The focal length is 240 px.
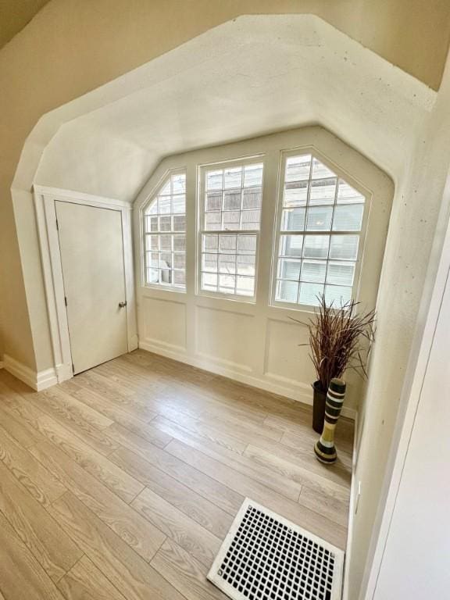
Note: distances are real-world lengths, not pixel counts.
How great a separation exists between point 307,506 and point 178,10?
2435 mm

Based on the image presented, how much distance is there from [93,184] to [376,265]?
277 cm

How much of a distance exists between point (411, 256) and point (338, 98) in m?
0.98

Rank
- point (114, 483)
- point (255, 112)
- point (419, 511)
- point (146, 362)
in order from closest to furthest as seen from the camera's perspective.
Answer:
point (419, 511) < point (114, 483) < point (255, 112) < point (146, 362)

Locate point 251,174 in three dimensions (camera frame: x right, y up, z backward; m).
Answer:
(0.26, 1.19, -2.24)

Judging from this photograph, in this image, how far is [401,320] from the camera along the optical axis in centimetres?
76

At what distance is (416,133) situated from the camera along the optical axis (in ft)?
2.79

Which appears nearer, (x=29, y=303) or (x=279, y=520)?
(x=279, y=520)

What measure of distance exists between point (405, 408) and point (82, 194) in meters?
3.00

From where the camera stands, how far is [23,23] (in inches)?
52.9

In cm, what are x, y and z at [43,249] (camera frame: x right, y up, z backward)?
(-173, 48, -224)

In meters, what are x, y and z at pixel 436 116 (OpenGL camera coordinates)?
(0.57, 0.50, -0.64)

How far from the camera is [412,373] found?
0.55 metres

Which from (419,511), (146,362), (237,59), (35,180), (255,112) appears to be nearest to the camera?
(419,511)

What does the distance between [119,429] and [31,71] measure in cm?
247

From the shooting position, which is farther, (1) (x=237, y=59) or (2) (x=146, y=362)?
(2) (x=146, y=362)

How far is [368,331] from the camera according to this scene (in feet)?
6.21

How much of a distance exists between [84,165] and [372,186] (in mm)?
2523

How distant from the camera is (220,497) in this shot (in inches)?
54.9

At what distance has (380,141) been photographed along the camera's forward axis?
1.24m

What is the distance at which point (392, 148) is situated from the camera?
1183 millimetres

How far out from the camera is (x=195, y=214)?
2.55 m

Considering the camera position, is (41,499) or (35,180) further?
(35,180)
